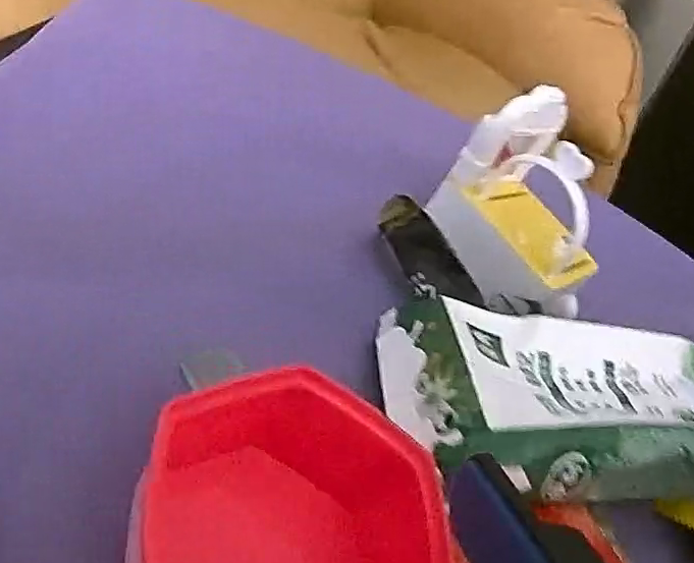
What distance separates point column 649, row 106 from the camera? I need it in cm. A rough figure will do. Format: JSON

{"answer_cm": 95}

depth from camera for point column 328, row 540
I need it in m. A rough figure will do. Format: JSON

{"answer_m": 0.14}

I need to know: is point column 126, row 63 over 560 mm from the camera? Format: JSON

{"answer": false}

